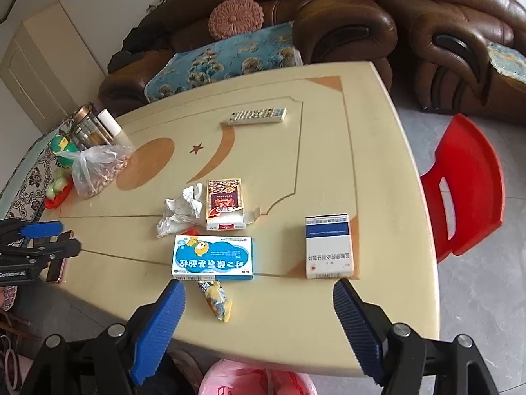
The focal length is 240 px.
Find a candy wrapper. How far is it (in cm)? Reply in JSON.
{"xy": [216, 300], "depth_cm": 30.0}
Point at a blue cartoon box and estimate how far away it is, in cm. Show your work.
Pixel: (214, 259)
Endpoints: (172, 257), (252, 259)
Apparent size = √((252 − 172)² + (259 − 257)²) = 80 px
Actual size ≈ 11.3 cm
Depth = focal length × actual size / apparent size = 240 × 11.3 / 80 = 33.9 cm
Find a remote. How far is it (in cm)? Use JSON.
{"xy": [255, 115], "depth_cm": 52.0}
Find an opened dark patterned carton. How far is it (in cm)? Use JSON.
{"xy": [224, 204], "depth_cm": 38.5}
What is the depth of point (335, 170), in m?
0.397
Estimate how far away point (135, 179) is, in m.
0.571
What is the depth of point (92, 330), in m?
0.926
